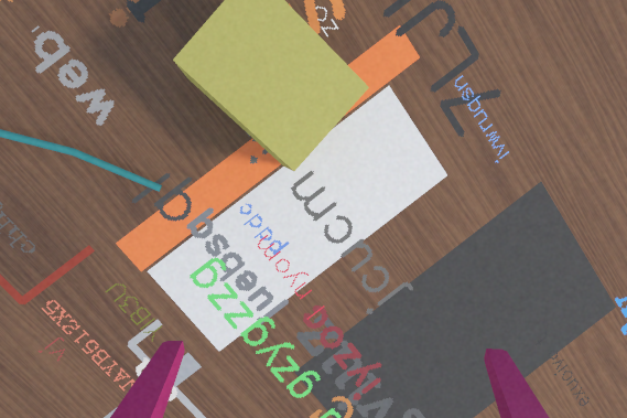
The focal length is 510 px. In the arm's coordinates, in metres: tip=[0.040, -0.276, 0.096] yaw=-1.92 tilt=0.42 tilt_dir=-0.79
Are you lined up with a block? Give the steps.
Block: pixel (270, 73)
Where the gripper would land: (287, 246)
Gap right in the image ~ -0.011 m
Gap up in the image ~ 0.078 m
Image right, in the arm's axes = (cos(yaw), sin(yaw)) = (cos(-1.92), sin(-1.92)) = (-0.342, -0.940)
Image up, in the arm's axes = (-sin(yaw), cos(yaw)) = (0.940, -0.342)
Move = gap right * image right + gap up * image up = -0.011 * (-0.342, -0.940) + 0.078 * (0.940, -0.342) = (0.077, -0.016) m
Goal = tip + move = (0.040, -0.276) + (0.077, -0.016) = (0.117, -0.292) m
Distance to move = sqrt(0.077**2 + (-0.016)**2) = 0.079 m
Lined up (within 0.02 m)? 0.079 >= 0.02, so no
